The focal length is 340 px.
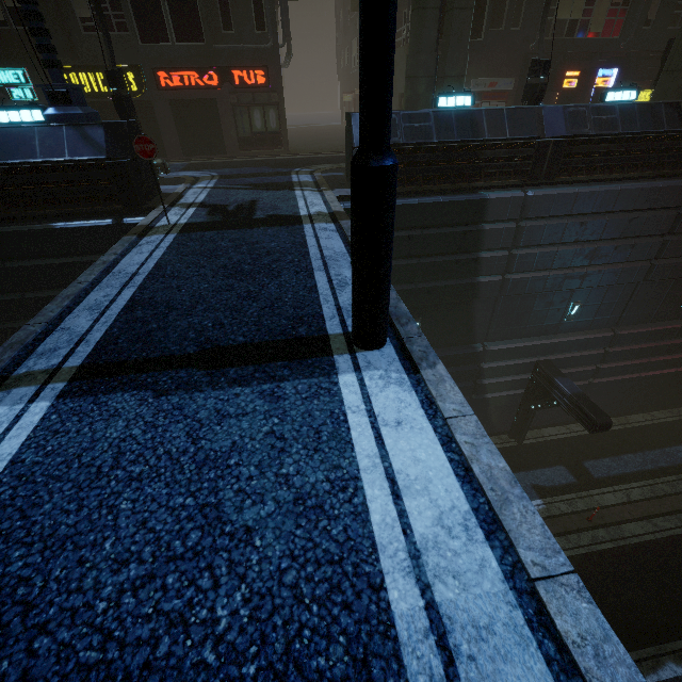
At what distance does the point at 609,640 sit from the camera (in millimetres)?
1747

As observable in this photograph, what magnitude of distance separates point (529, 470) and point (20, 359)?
60.2ft

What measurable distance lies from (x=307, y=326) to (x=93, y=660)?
10.6 feet

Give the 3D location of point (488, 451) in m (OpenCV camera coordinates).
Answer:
(1.17, 0.87, 2.69)

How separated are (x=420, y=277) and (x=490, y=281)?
2.70 m

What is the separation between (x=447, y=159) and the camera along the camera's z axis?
33.2 ft

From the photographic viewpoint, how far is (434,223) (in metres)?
10.6

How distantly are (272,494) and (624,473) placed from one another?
1966cm

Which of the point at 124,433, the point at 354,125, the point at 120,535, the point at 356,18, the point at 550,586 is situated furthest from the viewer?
the point at 356,18

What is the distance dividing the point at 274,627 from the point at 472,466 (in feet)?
5.45

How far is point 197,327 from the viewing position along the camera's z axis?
434 cm

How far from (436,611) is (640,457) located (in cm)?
2053

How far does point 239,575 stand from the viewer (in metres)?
2.05

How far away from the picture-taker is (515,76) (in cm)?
1834

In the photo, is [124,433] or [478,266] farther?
[478,266]

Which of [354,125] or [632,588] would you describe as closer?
[354,125]

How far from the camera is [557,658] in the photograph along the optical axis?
173cm

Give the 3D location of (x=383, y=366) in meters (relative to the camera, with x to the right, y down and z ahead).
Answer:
(0.45, 0.27, 3.62)

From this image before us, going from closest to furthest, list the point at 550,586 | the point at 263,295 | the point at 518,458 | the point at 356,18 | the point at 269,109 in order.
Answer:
the point at 550,586
the point at 263,295
the point at 518,458
the point at 269,109
the point at 356,18

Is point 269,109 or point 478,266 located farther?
point 269,109

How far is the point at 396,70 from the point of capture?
1964 centimetres

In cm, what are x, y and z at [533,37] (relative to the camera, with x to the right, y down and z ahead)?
(988, -1557, 1752)

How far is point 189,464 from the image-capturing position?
2.70 metres
